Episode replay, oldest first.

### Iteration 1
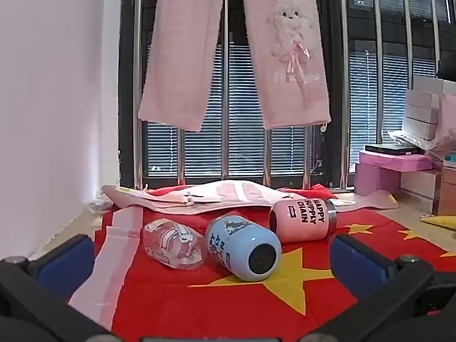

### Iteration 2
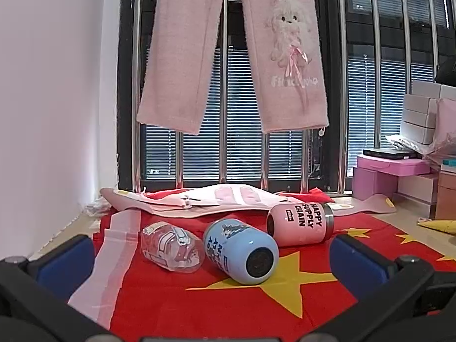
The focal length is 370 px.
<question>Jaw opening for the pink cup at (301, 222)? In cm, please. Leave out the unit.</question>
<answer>8.3</answer>
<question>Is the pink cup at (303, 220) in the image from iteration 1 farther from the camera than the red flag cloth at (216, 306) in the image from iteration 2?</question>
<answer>Yes.</answer>
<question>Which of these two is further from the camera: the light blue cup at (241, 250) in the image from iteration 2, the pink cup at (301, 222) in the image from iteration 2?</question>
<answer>pink cup</answer>
